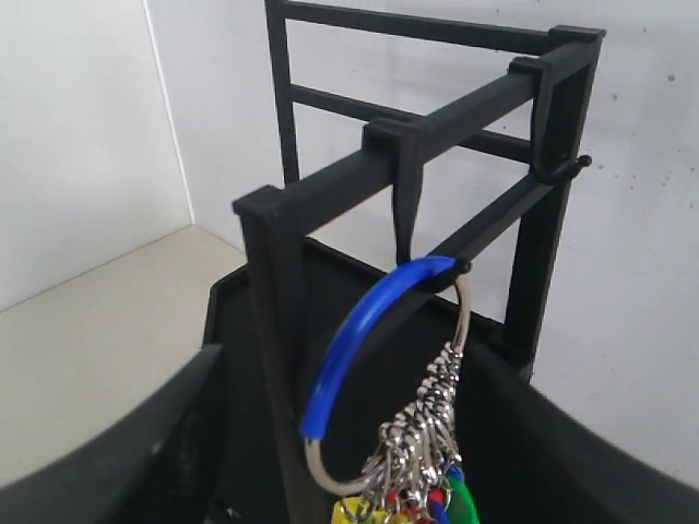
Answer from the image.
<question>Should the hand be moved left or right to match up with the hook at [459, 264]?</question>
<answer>Right, I think.</answer>
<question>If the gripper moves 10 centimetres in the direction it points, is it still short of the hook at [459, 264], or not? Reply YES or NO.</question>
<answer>NO</answer>
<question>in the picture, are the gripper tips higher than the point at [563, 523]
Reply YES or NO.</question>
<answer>YES.</answer>
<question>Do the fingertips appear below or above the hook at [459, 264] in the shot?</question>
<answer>The fingertips appear below the hook at [459, 264] in the shot.</answer>
